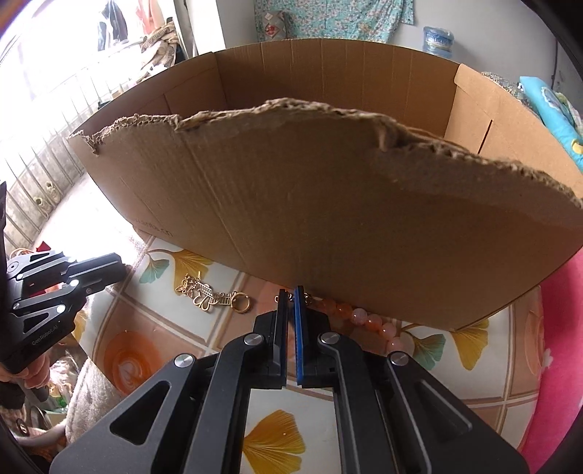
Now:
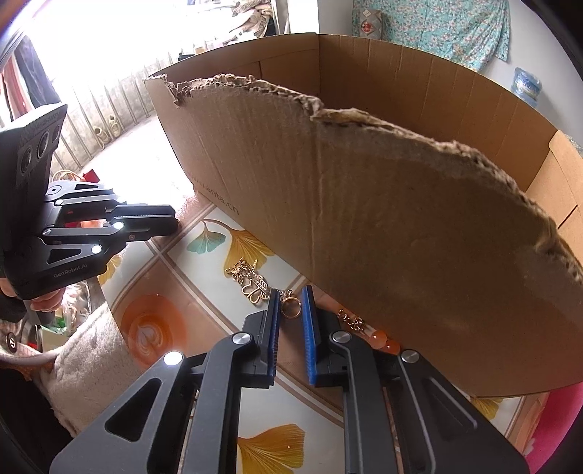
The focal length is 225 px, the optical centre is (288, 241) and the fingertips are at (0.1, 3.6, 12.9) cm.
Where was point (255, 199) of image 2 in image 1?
[175, 217]
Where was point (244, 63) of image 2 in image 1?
[151, 99]
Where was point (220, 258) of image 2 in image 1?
[169, 280]
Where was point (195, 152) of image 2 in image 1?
[123, 193]
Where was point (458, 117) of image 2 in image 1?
[359, 86]
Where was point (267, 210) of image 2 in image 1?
[187, 223]
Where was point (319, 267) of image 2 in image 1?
[246, 256]
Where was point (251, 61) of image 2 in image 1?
[157, 96]
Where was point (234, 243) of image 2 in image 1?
[177, 264]
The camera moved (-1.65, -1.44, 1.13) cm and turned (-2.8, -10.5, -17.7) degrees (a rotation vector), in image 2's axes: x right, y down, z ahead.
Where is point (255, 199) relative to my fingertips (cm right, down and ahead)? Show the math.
Match in image 1: (175, 217)
Lens distortion: too large to triangulate
Estimated depth ≈ 11.0 cm
Right of the camera = (x − centre x) × depth / focal length = (255 − 288) × 11.0 / 225 = -1.6 cm
Down from the camera = (y − centre y) × depth / focal length = (199 − 241) × 11.0 / 225 = -2.1 cm
From the fingertips = (right, down, depth) − fingertips = (-1.6, -2.1, 11.0) − (0.1, 3.6, 12.9) = (-1.7, -5.7, -1.9) cm
Between the fingers? no
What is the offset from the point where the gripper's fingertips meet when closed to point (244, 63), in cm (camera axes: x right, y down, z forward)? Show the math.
Match in image 1: (151, 99)
Lens distortion: too large to triangulate
Estimated depth ≈ 16.0 cm
Right of the camera ≈ -4.2 cm
Down from the camera ≈ -16.8 cm
From the fingertips = (right, down, depth) − fingertips = (-4.2, -16.8, 16.0) − (0.1, 3.6, 12.9) = (-4.3, -20.4, 3.1) cm
Between the fingers? no
